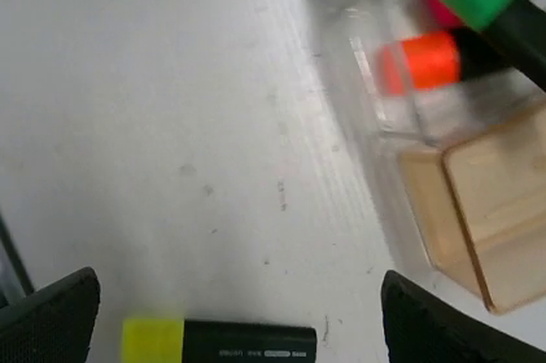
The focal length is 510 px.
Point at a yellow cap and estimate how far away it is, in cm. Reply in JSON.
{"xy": [152, 344], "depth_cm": 26.7}
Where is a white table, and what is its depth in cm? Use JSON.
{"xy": [144, 100], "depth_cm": 26.4}
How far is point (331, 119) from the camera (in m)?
0.27
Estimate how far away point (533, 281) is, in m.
0.27
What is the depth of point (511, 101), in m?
0.28
